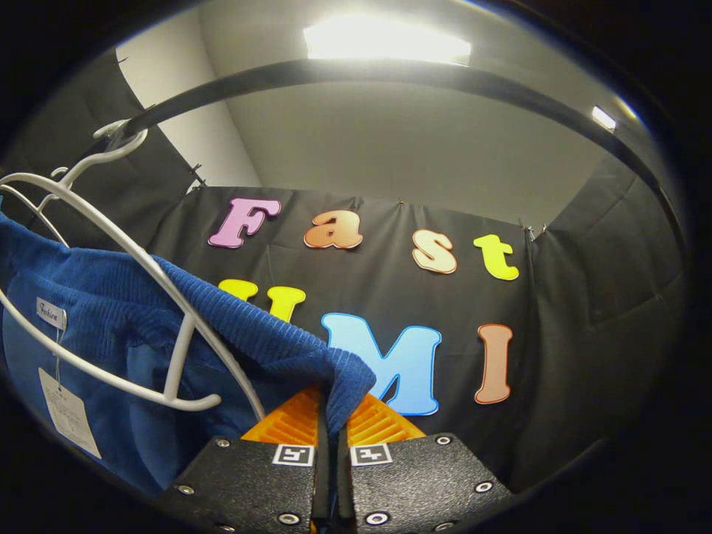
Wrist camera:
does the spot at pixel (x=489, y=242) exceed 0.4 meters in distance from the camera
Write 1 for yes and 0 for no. 1
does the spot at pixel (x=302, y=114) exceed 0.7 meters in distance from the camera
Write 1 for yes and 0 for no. 1
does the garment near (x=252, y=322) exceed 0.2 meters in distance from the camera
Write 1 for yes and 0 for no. 0
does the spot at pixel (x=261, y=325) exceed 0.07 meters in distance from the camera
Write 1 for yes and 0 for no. 1
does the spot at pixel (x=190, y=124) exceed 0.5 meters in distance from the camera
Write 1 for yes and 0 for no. 1
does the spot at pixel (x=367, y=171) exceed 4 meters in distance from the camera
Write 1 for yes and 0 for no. 0
